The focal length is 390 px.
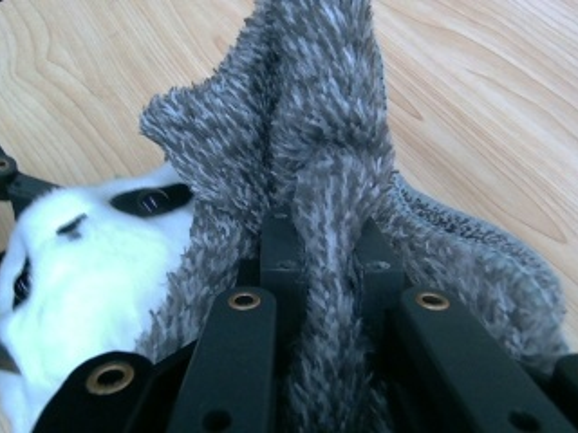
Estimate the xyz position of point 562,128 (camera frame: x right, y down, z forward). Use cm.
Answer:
(15.3, -4.9, 22.0)

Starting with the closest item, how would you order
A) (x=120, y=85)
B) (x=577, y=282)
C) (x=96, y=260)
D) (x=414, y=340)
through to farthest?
1. (x=414, y=340)
2. (x=96, y=260)
3. (x=577, y=282)
4. (x=120, y=85)

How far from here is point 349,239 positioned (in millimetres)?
85

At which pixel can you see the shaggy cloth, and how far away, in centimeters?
(326, 136), 9.4 centimeters

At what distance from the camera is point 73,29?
297 mm

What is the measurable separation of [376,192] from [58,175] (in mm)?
225

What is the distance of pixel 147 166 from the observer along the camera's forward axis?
0.785 feet

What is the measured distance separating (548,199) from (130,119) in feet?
0.820

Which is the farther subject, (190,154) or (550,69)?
(550,69)

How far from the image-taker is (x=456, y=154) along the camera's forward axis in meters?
0.221

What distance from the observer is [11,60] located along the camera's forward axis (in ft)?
0.955

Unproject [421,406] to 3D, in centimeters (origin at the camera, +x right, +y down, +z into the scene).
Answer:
(2.1, 3.0, 6.1)

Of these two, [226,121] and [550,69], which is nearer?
[226,121]

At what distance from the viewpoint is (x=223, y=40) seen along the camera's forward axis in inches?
10.82

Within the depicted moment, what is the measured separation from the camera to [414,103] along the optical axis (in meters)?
0.237

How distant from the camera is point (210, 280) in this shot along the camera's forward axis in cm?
9.4

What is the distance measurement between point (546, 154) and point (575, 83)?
54 millimetres

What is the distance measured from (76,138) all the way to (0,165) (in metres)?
0.117
